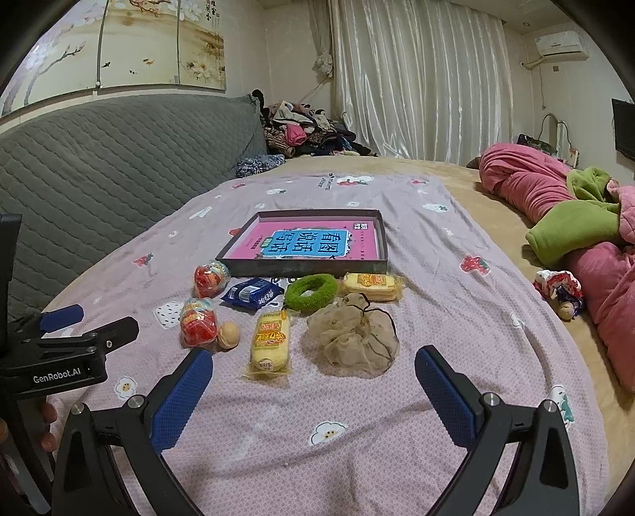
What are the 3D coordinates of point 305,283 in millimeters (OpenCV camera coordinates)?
(-15, 9, 364)

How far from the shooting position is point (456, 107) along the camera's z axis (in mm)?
1874

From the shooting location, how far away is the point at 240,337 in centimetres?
29.1

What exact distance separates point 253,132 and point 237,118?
19.6 cm

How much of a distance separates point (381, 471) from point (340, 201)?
0.64 m

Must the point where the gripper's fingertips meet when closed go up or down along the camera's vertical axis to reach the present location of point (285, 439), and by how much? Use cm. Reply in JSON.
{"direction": "down", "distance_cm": 10.3}

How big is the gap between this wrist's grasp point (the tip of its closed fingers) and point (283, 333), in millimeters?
128

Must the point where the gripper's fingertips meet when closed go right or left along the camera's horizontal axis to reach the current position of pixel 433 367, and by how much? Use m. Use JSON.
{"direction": "right", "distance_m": 0.048}

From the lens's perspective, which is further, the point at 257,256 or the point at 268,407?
the point at 257,256

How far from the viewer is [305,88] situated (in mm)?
2144

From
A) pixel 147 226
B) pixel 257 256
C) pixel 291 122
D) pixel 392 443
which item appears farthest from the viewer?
pixel 291 122

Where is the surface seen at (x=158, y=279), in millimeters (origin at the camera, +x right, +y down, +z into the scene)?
(-316, 3, 416)

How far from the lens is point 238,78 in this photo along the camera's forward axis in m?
1.54

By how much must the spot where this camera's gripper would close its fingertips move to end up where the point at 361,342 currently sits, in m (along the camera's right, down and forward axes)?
(0.045, 0.029, 0.105)

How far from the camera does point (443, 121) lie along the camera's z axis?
2.00 m

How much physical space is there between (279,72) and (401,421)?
3180 mm

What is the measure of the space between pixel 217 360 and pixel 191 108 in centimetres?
128.3

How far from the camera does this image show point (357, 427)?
18.2 centimetres

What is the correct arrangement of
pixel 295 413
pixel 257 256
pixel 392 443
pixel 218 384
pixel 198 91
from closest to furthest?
1. pixel 392 443
2. pixel 295 413
3. pixel 218 384
4. pixel 257 256
5. pixel 198 91

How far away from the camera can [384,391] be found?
21.0cm

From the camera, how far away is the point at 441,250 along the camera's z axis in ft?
1.41

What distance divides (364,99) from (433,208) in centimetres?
219.3

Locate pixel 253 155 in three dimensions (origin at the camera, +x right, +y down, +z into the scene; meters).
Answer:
(-0.434, -0.847, 1.508)

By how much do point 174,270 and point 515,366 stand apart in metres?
0.59

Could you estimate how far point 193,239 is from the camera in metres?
0.56

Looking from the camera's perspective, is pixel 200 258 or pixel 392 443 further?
pixel 200 258

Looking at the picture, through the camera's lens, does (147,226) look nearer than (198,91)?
Yes
